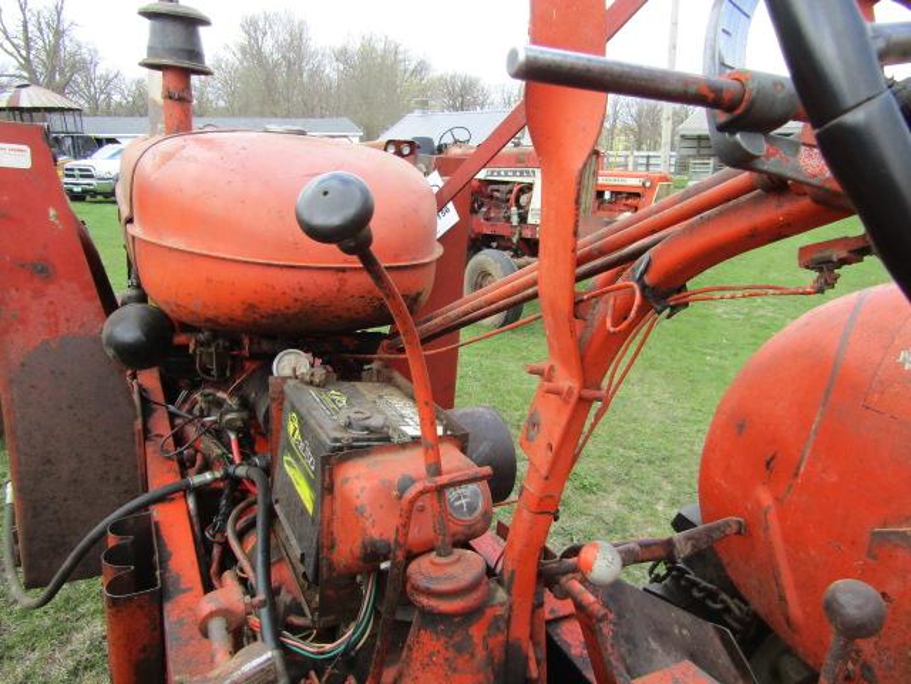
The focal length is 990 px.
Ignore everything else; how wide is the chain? 2.7cm
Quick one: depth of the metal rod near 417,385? 89.7cm
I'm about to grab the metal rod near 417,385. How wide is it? 1.4cm
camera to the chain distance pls 116.2cm
